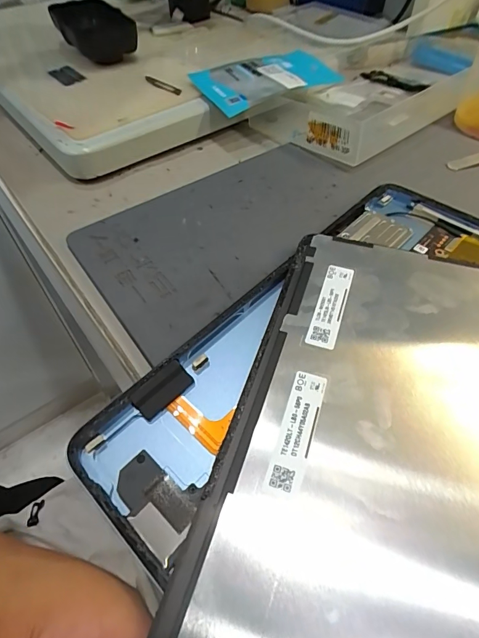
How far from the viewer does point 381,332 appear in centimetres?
16.2

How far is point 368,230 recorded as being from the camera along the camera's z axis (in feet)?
0.69

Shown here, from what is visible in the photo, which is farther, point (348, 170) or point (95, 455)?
point (348, 170)

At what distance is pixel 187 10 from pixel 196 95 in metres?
0.18

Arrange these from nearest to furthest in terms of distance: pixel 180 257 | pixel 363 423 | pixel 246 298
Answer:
pixel 363 423, pixel 246 298, pixel 180 257

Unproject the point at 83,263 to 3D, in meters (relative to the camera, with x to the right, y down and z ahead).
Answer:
(-0.085, -0.030, 0.212)

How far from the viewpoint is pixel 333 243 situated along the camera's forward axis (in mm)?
198

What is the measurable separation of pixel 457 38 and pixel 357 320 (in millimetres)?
364

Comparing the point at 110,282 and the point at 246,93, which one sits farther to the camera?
the point at 246,93

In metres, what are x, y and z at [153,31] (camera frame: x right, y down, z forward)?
(-0.087, -0.291, 0.395)

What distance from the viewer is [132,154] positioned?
0.885 ft

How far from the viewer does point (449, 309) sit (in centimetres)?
16.8

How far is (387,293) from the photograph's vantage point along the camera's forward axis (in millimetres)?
173

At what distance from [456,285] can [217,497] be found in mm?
135

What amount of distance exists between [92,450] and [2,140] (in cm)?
29.7

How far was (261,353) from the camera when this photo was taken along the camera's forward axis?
0.527 ft

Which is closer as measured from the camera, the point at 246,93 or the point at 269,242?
the point at 269,242

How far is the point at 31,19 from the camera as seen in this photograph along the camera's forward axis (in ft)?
1.44

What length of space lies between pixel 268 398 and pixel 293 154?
0.652 feet

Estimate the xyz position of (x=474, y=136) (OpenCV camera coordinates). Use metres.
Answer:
(0.174, -0.135, 0.290)

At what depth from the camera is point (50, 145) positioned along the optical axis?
0.28m

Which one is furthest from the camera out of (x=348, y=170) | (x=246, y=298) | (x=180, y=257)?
(x=348, y=170)

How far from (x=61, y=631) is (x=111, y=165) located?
0.812 ft
